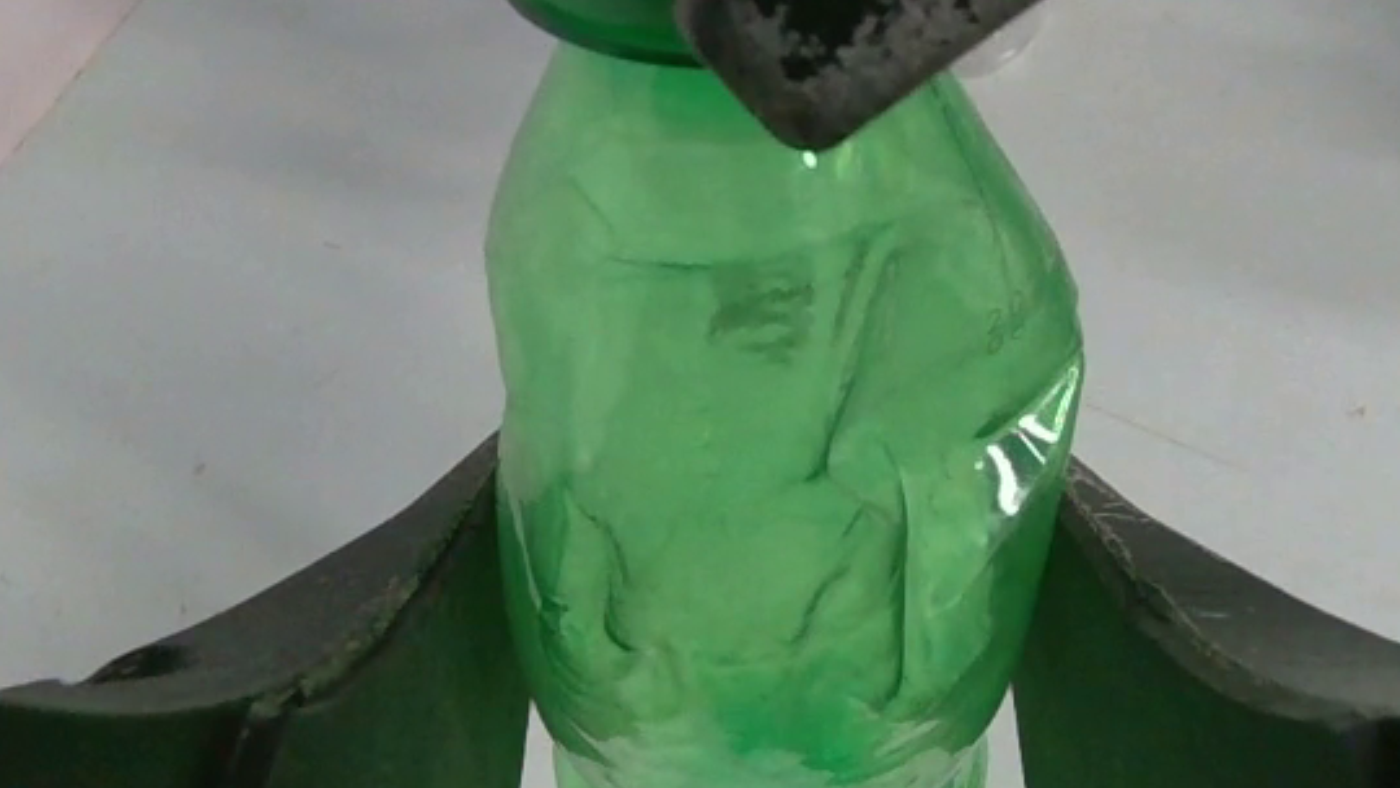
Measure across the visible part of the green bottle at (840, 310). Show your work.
True size ≈ 4.8 cm
Edges: (494, 317), (1075, 306)
Apparent size = √((1075 − 494)² + (317 − 306)²) = 581 px
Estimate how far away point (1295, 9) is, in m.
0.39
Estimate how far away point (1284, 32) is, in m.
0.39
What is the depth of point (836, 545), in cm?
8.3
